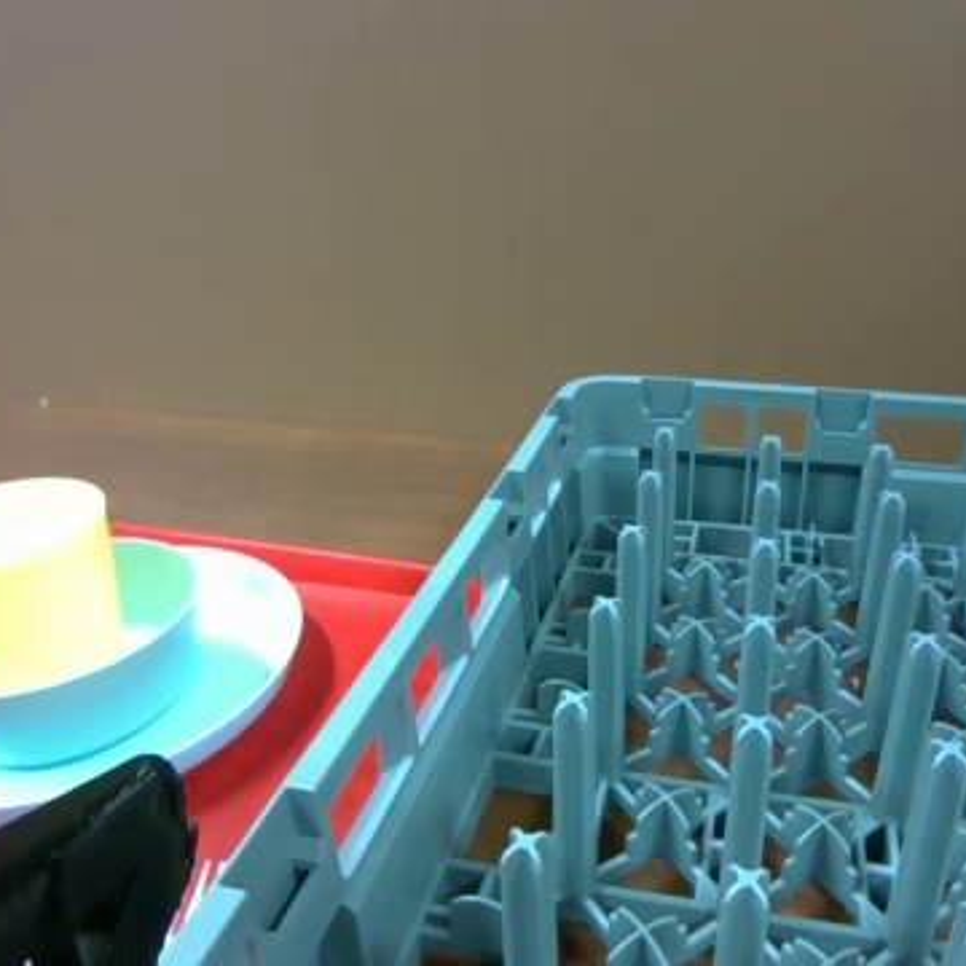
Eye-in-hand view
Operator: How distant is the yellow cup from the gripper fingertips?
Robot: 324 mm in a straight line.
Operator: Robot, how far forward along the tool axis is the small light blue bowl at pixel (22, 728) from your fingertips?
Robot: Roughly 178 mm.
Operator: Relative to where the hand is now, is the small light blue bowl left or right?
Robot: Confirmed: left.
